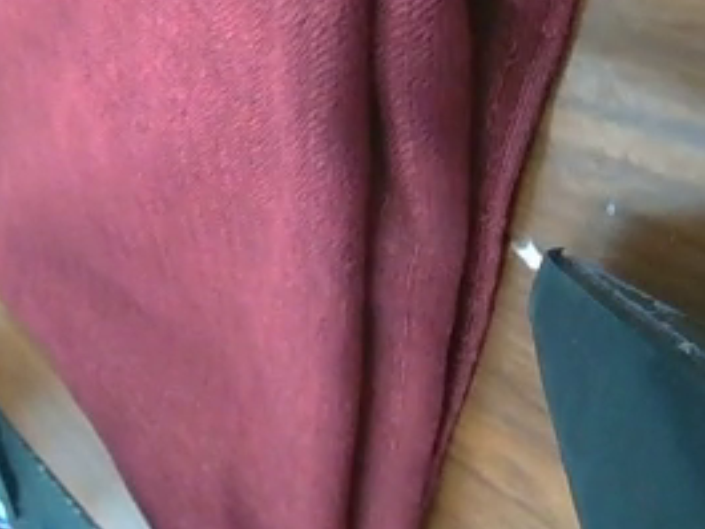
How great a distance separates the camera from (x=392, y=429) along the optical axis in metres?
0.202

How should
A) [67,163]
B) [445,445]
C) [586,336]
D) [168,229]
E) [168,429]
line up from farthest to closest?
1. [168,429]
2. [67,163]
3. [168,229]
4. [445,445]
5. [586,336]

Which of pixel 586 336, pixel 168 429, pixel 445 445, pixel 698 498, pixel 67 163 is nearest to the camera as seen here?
pixel 698 498

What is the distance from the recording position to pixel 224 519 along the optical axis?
29.4 centimetres

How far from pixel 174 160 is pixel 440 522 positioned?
0.096 meters

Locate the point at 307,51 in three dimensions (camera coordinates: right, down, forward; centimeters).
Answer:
(-0.6, -3.0, 14.6)

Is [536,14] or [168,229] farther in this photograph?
[168,229]

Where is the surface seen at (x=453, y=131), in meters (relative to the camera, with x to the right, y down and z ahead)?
(0.014, -0.019, 0.151)

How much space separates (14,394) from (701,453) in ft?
1.570

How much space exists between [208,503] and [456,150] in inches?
7.06

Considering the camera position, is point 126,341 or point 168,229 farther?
point 126,341

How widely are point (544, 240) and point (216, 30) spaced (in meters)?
0.073

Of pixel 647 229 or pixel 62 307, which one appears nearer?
pixel 647 229

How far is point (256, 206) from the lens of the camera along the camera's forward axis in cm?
20.7

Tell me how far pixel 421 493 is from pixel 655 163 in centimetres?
10.4

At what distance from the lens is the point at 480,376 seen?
19.4 centimetres

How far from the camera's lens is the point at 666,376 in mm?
109

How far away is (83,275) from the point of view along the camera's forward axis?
0.320 meters

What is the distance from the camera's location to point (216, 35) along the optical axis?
192 millimetres

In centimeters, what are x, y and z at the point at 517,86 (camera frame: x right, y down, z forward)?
(2.3, -2.5, 14.7)

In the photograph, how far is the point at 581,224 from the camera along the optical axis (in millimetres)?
155

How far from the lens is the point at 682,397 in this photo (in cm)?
10.6

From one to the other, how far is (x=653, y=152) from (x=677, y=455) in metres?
0.045
